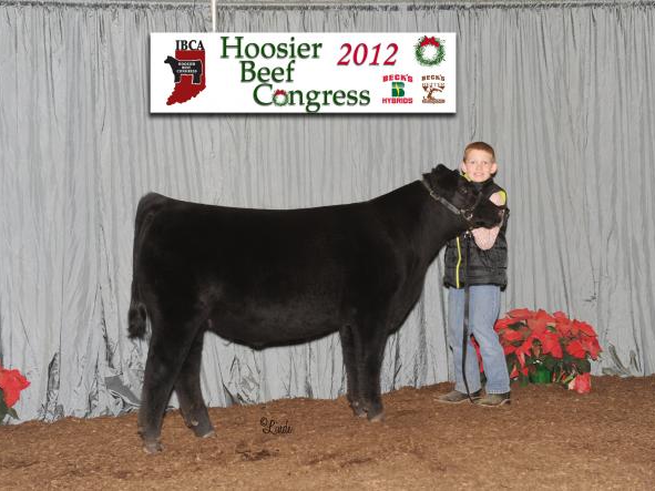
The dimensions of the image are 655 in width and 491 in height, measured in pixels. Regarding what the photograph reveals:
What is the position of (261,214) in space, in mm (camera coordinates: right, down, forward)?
(-367, -171, 4232)

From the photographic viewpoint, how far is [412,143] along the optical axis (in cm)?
568

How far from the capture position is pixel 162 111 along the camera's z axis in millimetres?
5389

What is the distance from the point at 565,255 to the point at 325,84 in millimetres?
2215

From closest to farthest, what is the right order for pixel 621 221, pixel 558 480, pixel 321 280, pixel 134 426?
pixel 558 480 → pixel 321 280 → pixel 134 426 → pixel 621 221

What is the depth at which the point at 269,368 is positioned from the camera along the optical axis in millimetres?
5509

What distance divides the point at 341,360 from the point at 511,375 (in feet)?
3.97

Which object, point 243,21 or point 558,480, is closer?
point 558,480

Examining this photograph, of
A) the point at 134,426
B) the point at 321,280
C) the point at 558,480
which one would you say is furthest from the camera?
the point at 134,426

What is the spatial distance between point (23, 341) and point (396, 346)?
263cm

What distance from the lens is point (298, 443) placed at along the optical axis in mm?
4022

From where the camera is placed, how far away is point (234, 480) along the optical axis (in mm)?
3442

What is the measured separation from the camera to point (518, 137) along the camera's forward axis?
5.79 meters

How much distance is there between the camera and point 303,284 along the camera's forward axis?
410 cm

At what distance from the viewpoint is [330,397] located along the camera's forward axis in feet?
18.3

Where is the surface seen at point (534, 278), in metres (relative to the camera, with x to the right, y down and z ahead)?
(1.56, 0.25, 5.79)

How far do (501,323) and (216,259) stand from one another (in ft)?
8.02

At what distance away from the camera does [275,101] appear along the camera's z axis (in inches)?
218

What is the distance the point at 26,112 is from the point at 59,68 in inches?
15.1

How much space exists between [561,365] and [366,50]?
2.64 metres

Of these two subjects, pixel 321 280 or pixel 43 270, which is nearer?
pixel 321 280

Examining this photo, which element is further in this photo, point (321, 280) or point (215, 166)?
point (215, 166)

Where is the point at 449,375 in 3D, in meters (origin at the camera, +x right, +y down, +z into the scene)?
(0.90, 0.96, 5.68)
